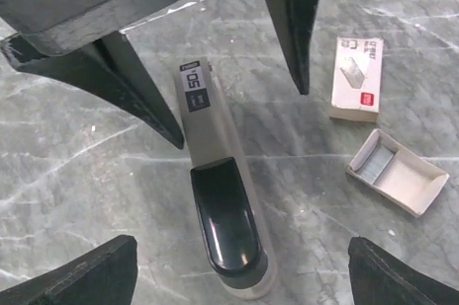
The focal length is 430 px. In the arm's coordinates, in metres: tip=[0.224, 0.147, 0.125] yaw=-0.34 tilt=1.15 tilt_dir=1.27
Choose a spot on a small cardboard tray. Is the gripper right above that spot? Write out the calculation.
Small cardboard tray: pixel (387, 167)
Spot straight below the gripper: (258, 267)
Error right in the image ~ 0.077 m
Error up in the image ~ 0.068 m
Image right, in the arm's axes = (cos(yaw), sin(yaw)) = (cos(-0.34), sin(-0.34)) = (0.943, -0.333)
Image up, in the arm's axes = (-sin(yaw), cos(yaw)) = (0.333, 0.943)
Move = error right * image right + error up * image up = 0.077 * (0.943, -0.333) + 0.068 * (0.333, 0.943) = (0.095, 0.038) m
Target = tip + move = (0.224, 0.147) + (0.095, 0.038) = (0.319, 0.185) m
Length of the move = sqrt(0.095**2 + 0.038**2) = 0.102 m
Lined up (within 0.02 m)? 0.102 >= 0.02, so no
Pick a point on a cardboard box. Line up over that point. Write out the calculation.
Cardboard box: pixel (355, 92)
Spot straight below the gripper: (258, 267)
Error right in the image ~ 0.059 m
Error up in the image ~ 0.113 m
Image right, in the arm's axes = (cos(yaw), sin(yaw)) = (cos(-0.34), sin(-0.34)) = (0.943, -0.333)
Image up, in the arm's axes = (-sin(yaw), cos(yaw)) = (0.333, 0.943)
Move = error right * image right + error up * image up = 0.059 * (0.943, -0.333) + 0.113 * (0.333, 0.943) = (0.093, 0.087) m
Target = tip + move = (0.224, 0.147) + (0.093, 0.087) = (0.317, 0.234) m
Length of the move = sqrt(0.093**2 + 0.087**2) = 0.127 m
Lined up already (within 0.02 m)? 0.127 >= 0.02, so no
